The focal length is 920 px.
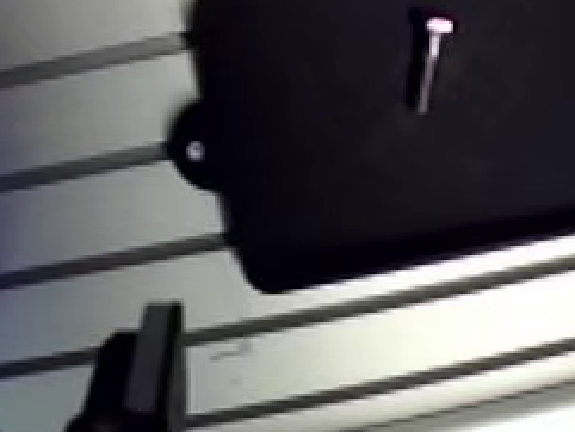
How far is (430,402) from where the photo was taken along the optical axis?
0.496 m

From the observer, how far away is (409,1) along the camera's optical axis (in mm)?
414

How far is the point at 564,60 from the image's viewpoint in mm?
430

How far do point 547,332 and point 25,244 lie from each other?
0.921 ft

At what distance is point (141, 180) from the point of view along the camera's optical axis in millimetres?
438

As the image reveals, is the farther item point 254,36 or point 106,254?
point 106,254

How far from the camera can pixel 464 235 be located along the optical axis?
0.455 metres

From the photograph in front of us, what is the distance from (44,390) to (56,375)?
11 millimetres

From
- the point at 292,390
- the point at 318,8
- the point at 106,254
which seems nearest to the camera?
the point at 318,8

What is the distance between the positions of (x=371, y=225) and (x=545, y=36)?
126 millimetres

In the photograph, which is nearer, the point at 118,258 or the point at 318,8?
the point at 318,8

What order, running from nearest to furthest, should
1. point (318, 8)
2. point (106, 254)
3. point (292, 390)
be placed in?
point (318, 8) < point (106, 254) < point (292, 390)

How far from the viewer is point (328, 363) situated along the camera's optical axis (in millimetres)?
480

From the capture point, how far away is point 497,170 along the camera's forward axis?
44.5cm

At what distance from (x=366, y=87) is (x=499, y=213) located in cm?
9.5

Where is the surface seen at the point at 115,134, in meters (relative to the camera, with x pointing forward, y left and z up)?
(0.428, 0.081, 0.038)

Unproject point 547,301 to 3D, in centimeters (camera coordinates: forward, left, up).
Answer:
(48.1, -14.1, -4.6)

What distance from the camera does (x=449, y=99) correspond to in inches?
16.97

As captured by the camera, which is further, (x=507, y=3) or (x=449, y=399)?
(x=449, y=399)

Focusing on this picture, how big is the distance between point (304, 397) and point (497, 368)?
0.354ft

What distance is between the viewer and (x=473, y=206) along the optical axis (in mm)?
450

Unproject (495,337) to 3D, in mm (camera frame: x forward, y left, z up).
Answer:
(484, -112, -66)

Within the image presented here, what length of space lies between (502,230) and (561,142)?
0.054 metres
